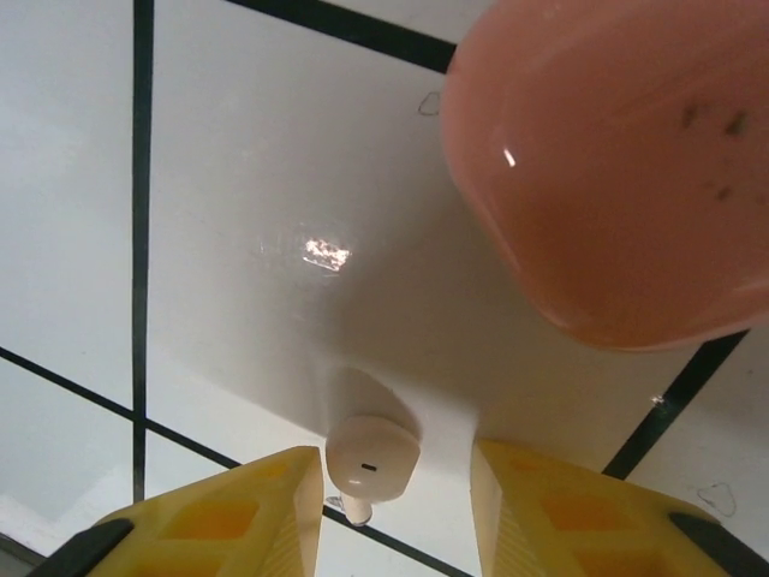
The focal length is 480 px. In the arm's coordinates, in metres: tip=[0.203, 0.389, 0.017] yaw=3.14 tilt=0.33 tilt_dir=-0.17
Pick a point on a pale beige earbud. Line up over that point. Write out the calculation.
Pale beige earbud: pixel (373, 453)
Going straight down, the gripper lands at: (394, 468)
Gap right in the image ≈ -0.002 m
Gap up in the image ≈ 0.007 m
Image right, in the arm's axes = (cos(yaw), sin(yaw)) = (cos(3.14), sin(3.14)) = (-1.000, 0.002)
Image up, in the arm's axes = (-sin(yaw), cos(yaw)) = (-0.002, -1.000)
Move = gap right * image right + gap up * image up = -0.002 * (-1.000, 0.002) + 0.007 * (-0.002, -1.000) = (0.002, -0.007) m
Target = tip + move = (0.203, 0.389) + (0.002, -0.007) = (0.205, 0.382) m
Distance to move = sqrt(0.002^2 + (-0.007)^2) = 0.007 m
Already lined up (within 0.02 m)? 0.007 < 0.02, so yes
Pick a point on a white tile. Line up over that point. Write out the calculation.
White tile: pixel (65, 63)
Going straight down, the gripper lands at: (394, 468)
Gap right in the image ≈ -0.058 m
Gap up in the image ≈ 0.074 m
Image right, in the arm's axes = (cos(yaw), sin(yaw)) = (cos(3.14), sin(3.14)) = (-1.000, 0.002)
Image up, in the arm's axes = (-sin(yaw), cos(yaw)) = (-0.002, -1.000)
Move = gap right * image right + gap up * image up = -0.058 * (-1.000, 0.002) + 0.074 * (-0.002, -1.000) = (0.058, -0.074) m
Target = tip + move = (0.203, 0.389) + (0.058, -0.074) = (0.261, 0.315) m
Distance to move = sqrt(0.058^2 + (-0.074)^2) = 0.094 m
Already lined up (within 0.02 m)? 0.094 >= 0.02, so no
